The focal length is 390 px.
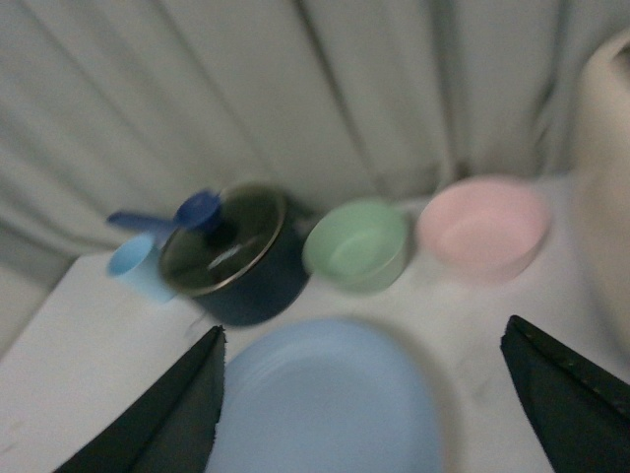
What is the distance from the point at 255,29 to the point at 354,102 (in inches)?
4.48

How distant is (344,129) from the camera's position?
411 millimetres

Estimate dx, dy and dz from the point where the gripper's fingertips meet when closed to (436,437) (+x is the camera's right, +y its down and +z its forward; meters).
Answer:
(0.081, 0.122, 0.187)

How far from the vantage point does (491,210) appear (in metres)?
0.414

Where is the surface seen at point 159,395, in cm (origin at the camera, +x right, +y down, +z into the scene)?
(-3.0, 3.0, 7.6)

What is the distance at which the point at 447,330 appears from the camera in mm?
363

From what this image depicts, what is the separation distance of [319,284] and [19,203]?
489 mm

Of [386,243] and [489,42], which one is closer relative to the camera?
[489,42]

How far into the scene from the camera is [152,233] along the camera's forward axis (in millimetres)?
547

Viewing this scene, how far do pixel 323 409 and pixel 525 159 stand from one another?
0.320m

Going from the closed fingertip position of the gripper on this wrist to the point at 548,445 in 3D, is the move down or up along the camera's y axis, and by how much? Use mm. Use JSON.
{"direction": "down", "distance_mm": 20}

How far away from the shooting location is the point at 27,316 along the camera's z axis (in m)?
0.682

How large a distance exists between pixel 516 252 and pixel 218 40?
337 millimetres

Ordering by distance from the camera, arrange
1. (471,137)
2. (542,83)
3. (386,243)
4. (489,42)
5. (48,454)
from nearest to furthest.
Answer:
1. (489,42)
2. (542,83)
3. (471,137)
4. (386,243)
5. (48,454)

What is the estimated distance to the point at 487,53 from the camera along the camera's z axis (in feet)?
1.039

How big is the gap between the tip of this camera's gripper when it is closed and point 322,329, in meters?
0.298

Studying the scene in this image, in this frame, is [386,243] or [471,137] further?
[386,243]

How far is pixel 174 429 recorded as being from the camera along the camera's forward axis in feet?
0.243

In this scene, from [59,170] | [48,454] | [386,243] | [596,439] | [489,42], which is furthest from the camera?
[59,170]

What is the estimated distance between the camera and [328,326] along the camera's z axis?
38.8 centimetres

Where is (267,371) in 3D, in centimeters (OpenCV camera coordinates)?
(-4.9, 13.2, 40.0)

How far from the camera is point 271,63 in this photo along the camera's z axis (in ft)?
1.166

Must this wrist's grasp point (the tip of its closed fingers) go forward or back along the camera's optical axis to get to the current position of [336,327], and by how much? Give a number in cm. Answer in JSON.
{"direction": "forward", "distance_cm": 28.2}

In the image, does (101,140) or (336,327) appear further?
(101,140)

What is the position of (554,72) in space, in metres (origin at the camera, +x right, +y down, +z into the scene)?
(0.198, -0.140, 0.322)

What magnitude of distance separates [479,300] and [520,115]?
0.175m

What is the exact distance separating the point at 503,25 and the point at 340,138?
0.179 meters
